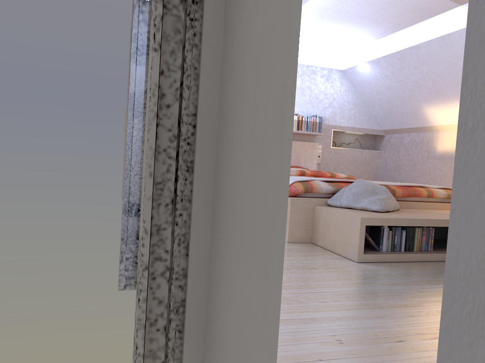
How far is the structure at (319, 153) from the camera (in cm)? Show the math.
Edge pixels: (320, 145), (318, 163)
True size ≈ 29.9 cm
Apparent size = √((320 - 318)² + (163 - 145)²) = 18 px
Focal length ≈ 420 px
Depth = focal length × true size / apparent size = 420 × 29.9 / 18 = 697.7 cm
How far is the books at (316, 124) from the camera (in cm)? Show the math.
Edge pixels: (316, 114), (316, 132)
True size ≈ 28.0 cm
Apparent size = 132 - 114 = 18 px
Depth = focal length × true size / apparent size = 420 × 28.0 / 18 = 653.3 cm
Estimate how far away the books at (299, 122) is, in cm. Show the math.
Edge pixels: (298, 113), (297, 131)
True size ≈ 26.5 cm
Apparent size = √((298 - 297)² + (131 - 113)²) = 18 px
Depth = focal length × true size / apparent size = 420 × 26.5 / 18 = 618.3 cm
